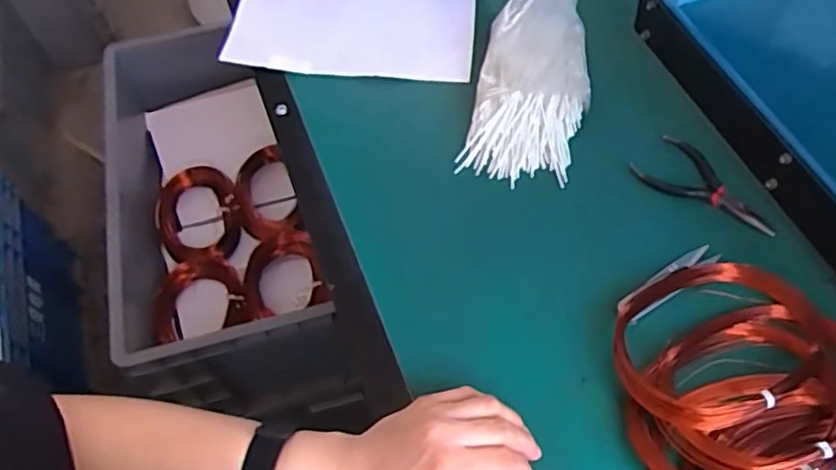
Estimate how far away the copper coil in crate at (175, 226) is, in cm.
96.4
